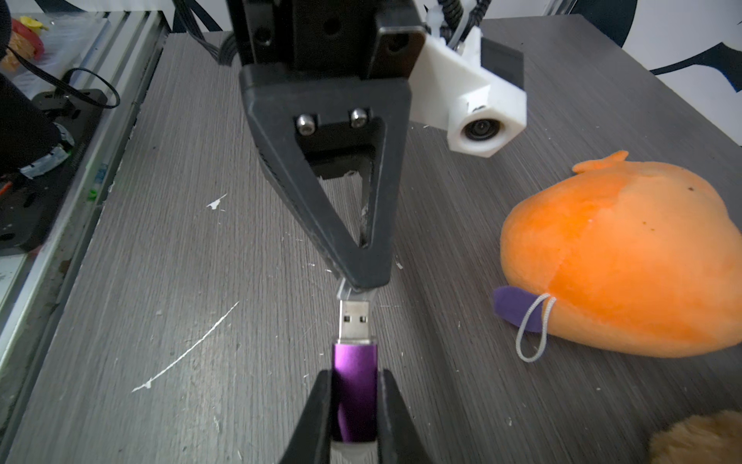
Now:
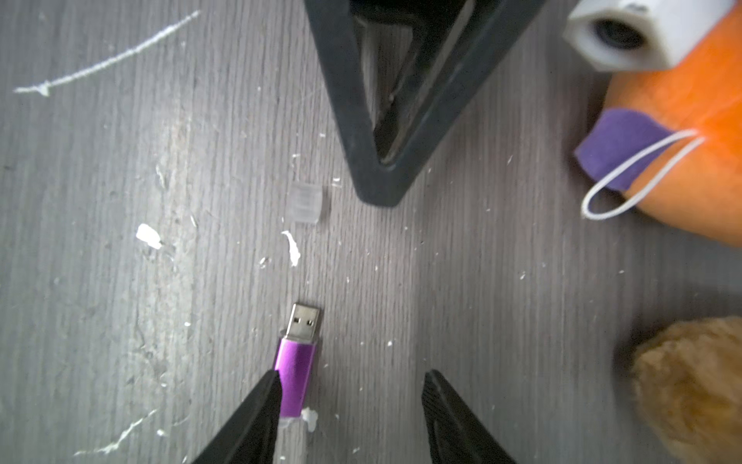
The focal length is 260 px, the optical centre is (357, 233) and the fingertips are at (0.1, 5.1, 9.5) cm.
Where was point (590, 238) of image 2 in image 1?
[553, 367]
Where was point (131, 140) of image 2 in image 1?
[198, 401]
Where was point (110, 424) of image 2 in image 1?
out of view
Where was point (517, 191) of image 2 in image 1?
[474, 347]
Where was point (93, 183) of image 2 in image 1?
[172, 444]
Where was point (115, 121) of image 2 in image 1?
[188, 391]
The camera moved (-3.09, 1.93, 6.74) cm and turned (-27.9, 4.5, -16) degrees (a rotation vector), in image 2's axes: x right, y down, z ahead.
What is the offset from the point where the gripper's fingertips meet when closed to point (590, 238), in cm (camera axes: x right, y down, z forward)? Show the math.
In image 1: (553, 367)
Lens distortion: small
With the camera's turn undone = (553, 367) rotated by (27.9, -4.5, 16) degrees = (478, 265)
Shift in x = 478 - 590 = -112 px
Pixels from centre = 478 - 357 = 121 px
Depth = (focal length · move right - pixels from centre · move ahead) / shift = (260 · (-3.09) - 121 · 6.74) / (-112) = (-803.4 - 815.54) / (-112) = -1618.94 / (-112) = 14.5 cm
Right of the camera = (x - centre x) · depth / focal length = (590 - 357) · 14.5 / 260 = 13.0 cm
Down from the camera = (y - centre y) · depth / focal length = (238 - 233) · 14.5 / 260 = 0.3 cm
From the fingertips = (right, down, depth) - fingertips = (13.0, 0.3, 14.5) - (0.1, 5.1, 9.5) = (12.9, -4.8, 5.0) cm
Between the fingers? no
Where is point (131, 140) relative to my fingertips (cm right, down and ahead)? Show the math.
In image 1: (198, 401)
Lens distortion: small, but non-square pixels can throw off triangulation
Depth by eye ≈ 11.2 cm
Right of the camera ≈ -9.7 cm
Down from the camera ≈ -3.8 cm
From the fingertips = (right, down, depth) - fingertips = (-9.7, -3.8, 11.2) - (0.1, 5.1, 9.5) = (-9.8, -8.9, 1.7) cm
Between the fingers? no
